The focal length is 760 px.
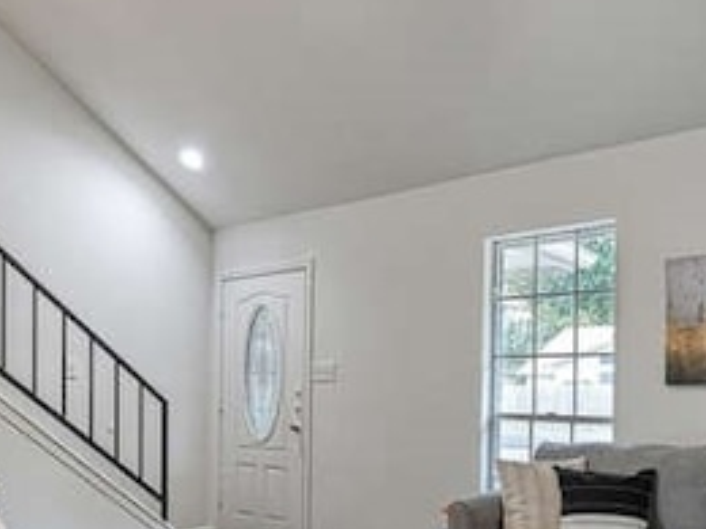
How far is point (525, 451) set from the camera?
173 inches

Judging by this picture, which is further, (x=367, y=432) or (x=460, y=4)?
(x=367, y=432)

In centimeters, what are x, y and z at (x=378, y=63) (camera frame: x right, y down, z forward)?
(15, -105, 435)

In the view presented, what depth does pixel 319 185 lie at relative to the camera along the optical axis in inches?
215

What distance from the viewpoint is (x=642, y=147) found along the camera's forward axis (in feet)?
13.6

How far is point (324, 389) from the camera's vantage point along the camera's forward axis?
214 inches

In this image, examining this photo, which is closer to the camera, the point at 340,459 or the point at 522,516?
the point at 522,516

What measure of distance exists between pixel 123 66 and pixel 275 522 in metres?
3.34

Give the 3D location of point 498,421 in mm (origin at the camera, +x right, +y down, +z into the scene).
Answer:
(903, 987, 4564)

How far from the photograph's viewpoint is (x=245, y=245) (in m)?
6.22

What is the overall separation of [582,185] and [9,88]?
3742mm

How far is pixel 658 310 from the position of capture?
393cm

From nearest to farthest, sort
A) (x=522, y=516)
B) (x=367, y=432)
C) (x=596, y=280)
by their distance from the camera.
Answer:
1. (x=522, y=516)
2. (x=596, y=280)
3. (x=367, y=432)

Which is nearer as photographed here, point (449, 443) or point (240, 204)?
point (449, 443)

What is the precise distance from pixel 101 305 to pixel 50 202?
784mm

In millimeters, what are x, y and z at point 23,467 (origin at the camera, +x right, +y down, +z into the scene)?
(-1742, 1092, 3946)

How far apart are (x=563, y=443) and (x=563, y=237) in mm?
1209

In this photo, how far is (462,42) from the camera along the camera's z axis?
4.02 meters

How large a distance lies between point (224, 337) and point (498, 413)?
8.62ft

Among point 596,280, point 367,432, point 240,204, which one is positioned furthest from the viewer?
point 240,204

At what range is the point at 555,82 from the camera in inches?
158

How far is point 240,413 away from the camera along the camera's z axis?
19.9ft

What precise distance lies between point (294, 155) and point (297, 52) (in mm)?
899
